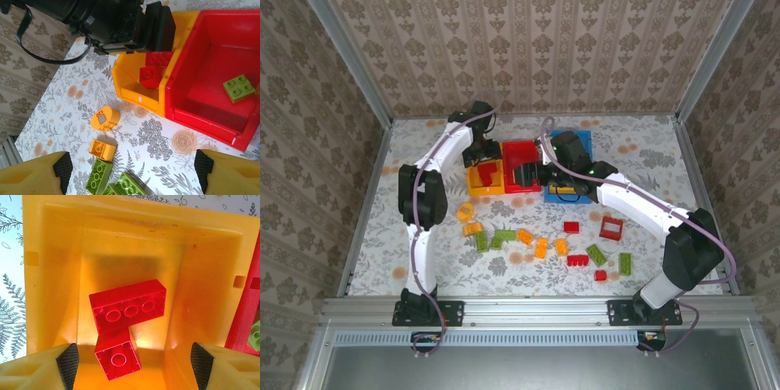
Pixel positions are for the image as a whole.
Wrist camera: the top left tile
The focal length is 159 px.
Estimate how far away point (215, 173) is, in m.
0.07
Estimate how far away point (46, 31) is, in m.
0.56
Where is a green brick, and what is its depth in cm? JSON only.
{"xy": [239, 88], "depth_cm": 23.8}
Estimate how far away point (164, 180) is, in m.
0.27
